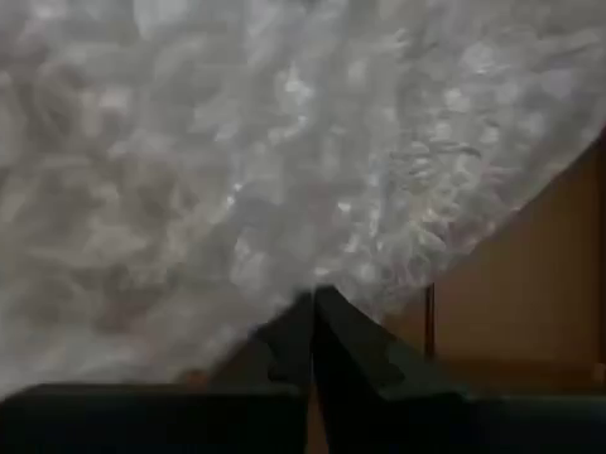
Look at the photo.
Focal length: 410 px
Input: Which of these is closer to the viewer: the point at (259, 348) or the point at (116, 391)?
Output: the point at (116, 391)
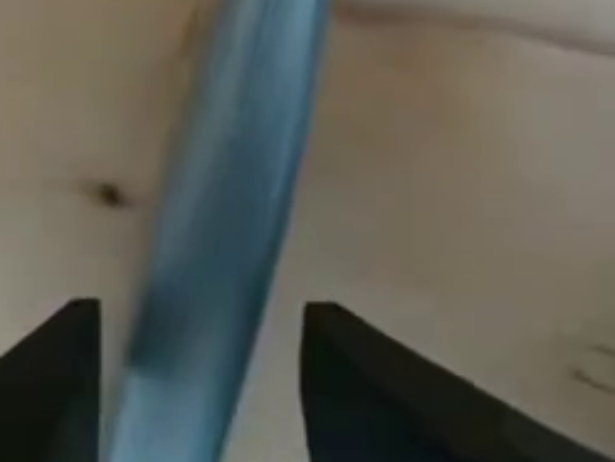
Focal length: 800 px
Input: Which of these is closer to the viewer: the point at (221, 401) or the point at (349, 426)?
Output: the point at (349, 426)
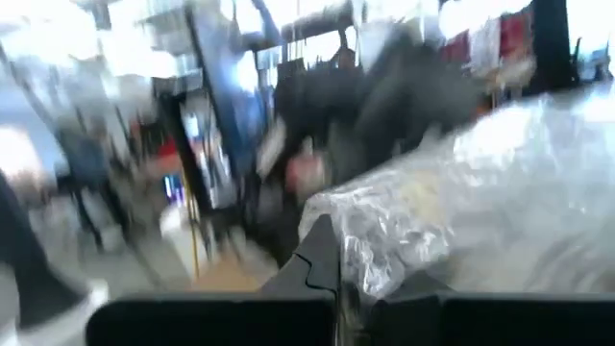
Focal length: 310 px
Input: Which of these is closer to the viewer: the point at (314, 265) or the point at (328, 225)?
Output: the point at (314, 265)
